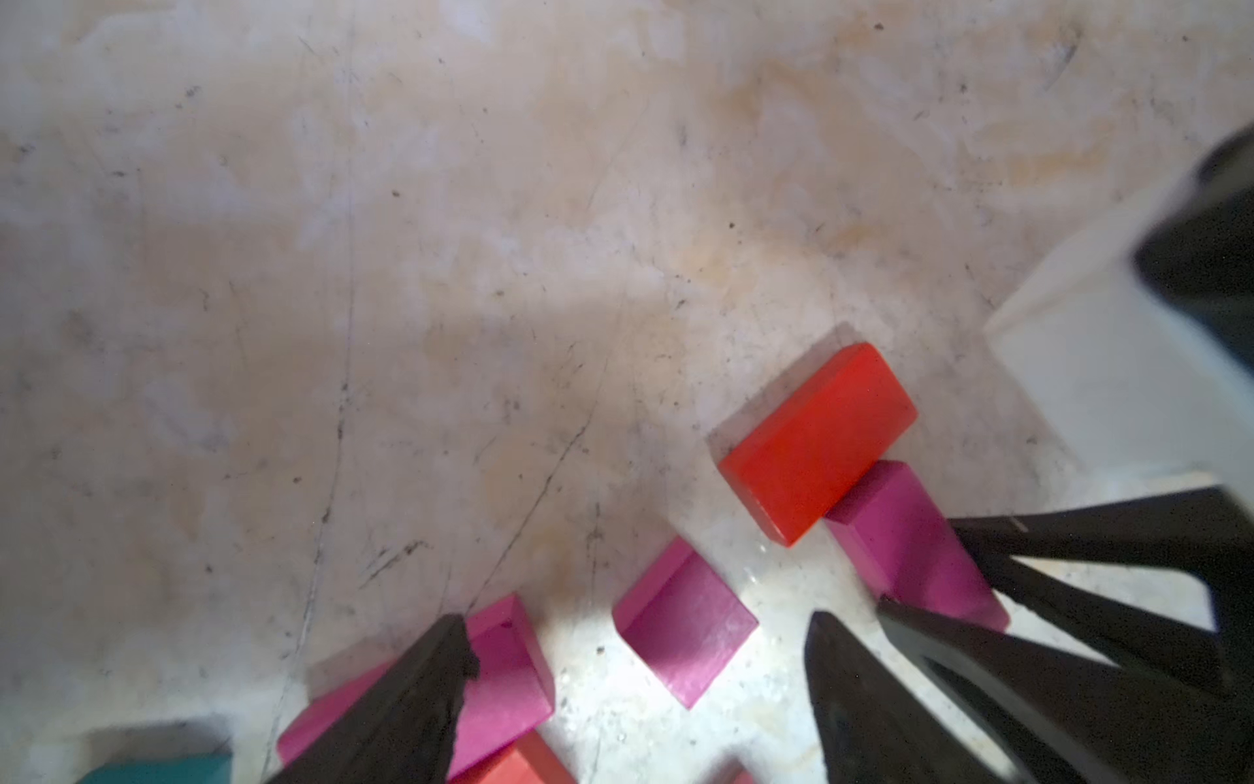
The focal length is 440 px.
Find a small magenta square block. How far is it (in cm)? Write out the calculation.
Pixel: (684, 637)
Edge pixels: (644, 662), (724, 582)
Apparent size = sqrt((724 - 644)^2 + (662 - 582)^2) = 113 px
True size ≈ 3.0 cm
Depth = focal length * true size / apparent size = 440 * 3.0 / 113 = 11.7 cm
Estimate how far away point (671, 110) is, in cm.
14.7
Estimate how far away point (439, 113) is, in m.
0.13
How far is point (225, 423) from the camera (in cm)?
11.9
